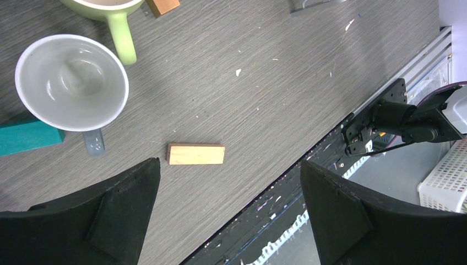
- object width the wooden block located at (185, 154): 26 millimetres
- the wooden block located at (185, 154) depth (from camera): 301 millimetres
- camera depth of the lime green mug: 160 millimetres
